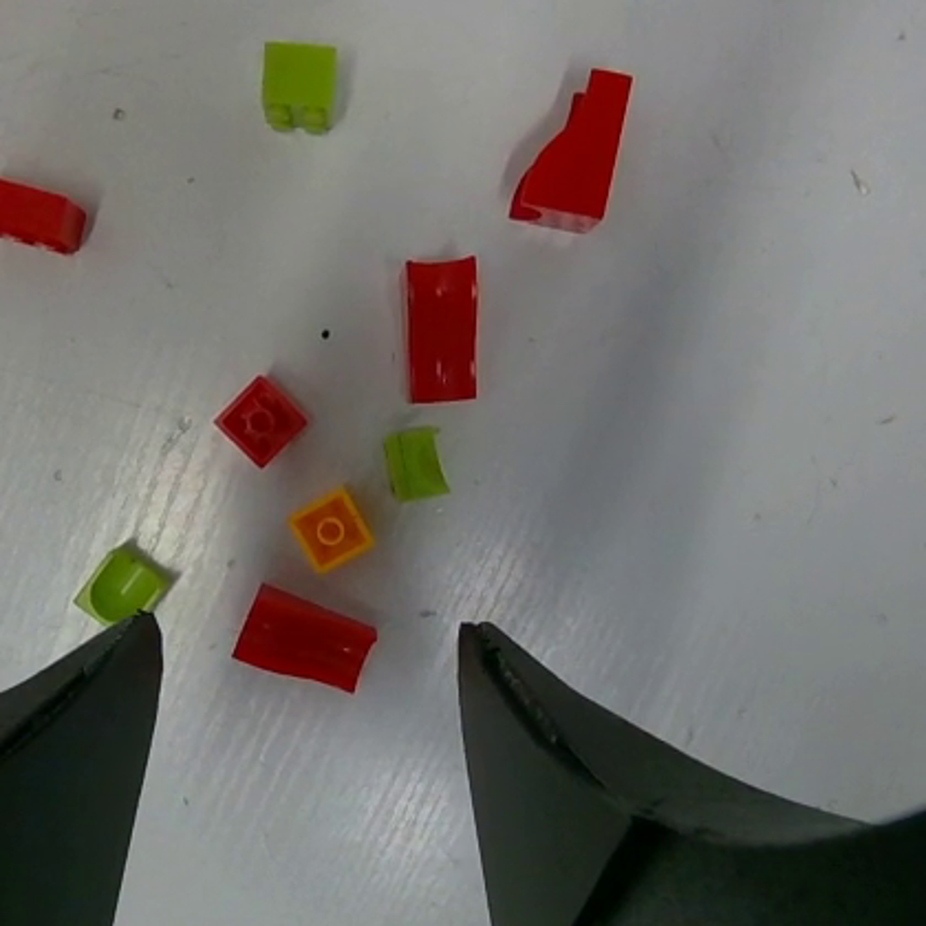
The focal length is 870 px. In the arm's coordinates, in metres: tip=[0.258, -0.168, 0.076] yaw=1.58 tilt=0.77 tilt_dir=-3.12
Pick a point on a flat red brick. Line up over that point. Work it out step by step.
Flat red brick: at (327, 649)
Spot straight below the gripper: (323, 574)
Gap right in the picture ≈ 0.002 m
Gap up in the picture ≈ -0.018 m
Picture right, in the arm's axes = (cos(yaw), sin(yaw)) = (cos(1.58), sin(1.58)) = (-0.009, 1.000)
Picture up, in the arm's axes = (-sin(yaw), cos(yaw)) = (-1.000, -0.009)
Move = gap right × picture right + gap up × picture up = 0.002 × (-0.009, 1.000) + (-0.018) × (-1.000, -0.009) = (0.018, 0.002) m
New position = tip + move = (0.258, -0.168) + (0.018, 0.002) = (0.276, -0.166) m
Length of the move = √(0.018² + 0.002²) = 0.018 m
Lined up to begin with (within 0.02 m)? 0.018 < 0.02, so yes
